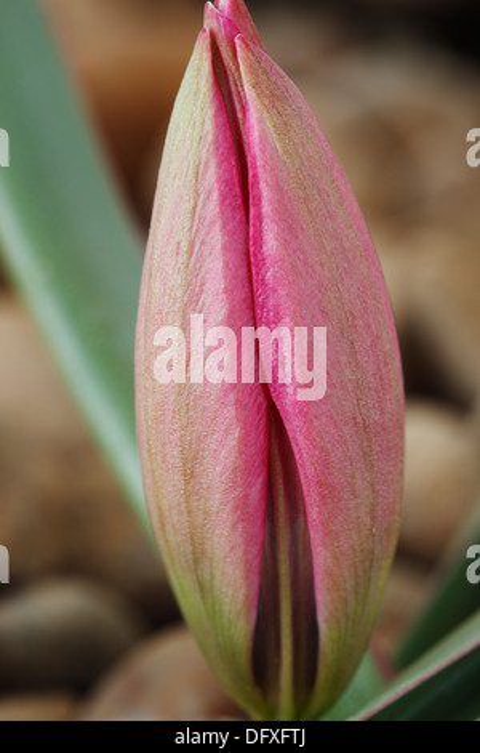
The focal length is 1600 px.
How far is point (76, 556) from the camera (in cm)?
16.0
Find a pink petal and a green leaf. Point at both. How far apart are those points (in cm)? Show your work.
Pink petal: pixel (204, 415), depth ≈ 8.7 cm
Green leaf: pixel (357, 691), depth ≈ 10.4 cm
Offset in the image plane ≈ 2.1 cm
Depth offset = 10.4 − 8.7 = 1.7 cm
Total distance = √(offset in the image plane² + depth offset²) = √(2.1² + 1.7²) = 2.7 cm
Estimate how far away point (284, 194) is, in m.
0.08
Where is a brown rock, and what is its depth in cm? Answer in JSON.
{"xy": [160, 684], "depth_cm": 12.6}
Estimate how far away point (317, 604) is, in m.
0.09
